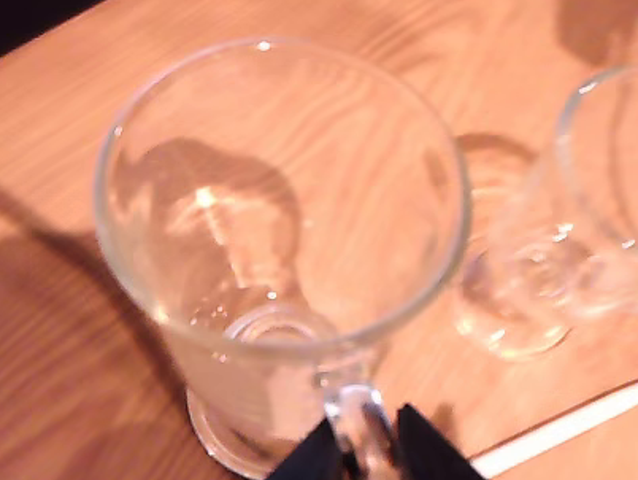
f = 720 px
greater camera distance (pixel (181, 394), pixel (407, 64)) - Pixel (407, 64).
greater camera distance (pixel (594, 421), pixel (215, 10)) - Pixel (215, 10).
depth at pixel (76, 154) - 302 mm.
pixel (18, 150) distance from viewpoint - 300 mm.
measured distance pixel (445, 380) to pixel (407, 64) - 151 mm.
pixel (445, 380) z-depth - 280 mm.
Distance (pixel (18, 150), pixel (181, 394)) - 122 mm.
